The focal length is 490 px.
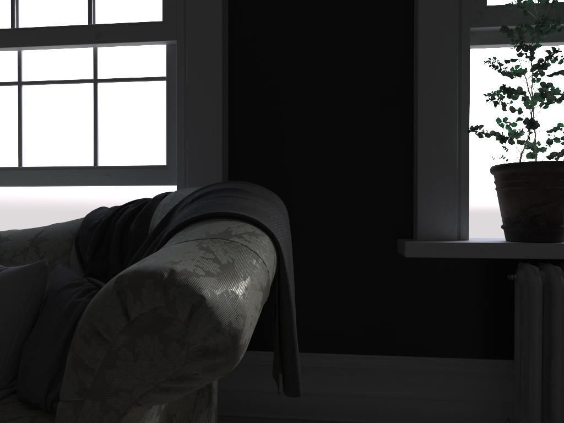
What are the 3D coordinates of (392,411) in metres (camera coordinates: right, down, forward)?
(0.54, 0.93, 2.40)

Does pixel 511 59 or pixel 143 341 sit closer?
pixel 143 341

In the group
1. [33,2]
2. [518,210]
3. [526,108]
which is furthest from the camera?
[33,2]

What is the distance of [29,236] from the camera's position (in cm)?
203

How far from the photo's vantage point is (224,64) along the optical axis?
244 cm

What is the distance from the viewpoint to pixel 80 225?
194 centimetres

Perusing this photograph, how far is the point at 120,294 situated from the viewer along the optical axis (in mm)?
846

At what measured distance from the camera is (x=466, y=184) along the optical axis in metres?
2.28

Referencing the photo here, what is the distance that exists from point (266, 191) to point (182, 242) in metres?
0.50

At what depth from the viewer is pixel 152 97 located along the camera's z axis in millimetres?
2538

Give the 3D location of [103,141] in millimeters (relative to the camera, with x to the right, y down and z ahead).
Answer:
(-939, -421, 2573)

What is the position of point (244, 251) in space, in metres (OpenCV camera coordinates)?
(-0.08, 0.06, 1.01)

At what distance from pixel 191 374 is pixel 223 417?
181cm

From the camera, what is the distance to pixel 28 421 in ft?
4.49

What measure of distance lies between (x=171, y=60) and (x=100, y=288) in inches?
54.4

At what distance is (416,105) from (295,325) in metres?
1.51

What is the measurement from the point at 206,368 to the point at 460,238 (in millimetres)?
1764

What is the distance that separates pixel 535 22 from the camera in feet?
6.56

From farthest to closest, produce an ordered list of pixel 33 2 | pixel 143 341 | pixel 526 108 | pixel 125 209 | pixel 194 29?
pixel 33 2
pixel 194 29
pixel 526 108
pixel 125 209
pixel 143 341

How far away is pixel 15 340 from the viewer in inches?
61.0

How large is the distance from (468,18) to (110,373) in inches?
86.6

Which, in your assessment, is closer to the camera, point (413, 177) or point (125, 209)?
point (125, 209)

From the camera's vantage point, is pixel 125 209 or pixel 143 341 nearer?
pixel 143 341
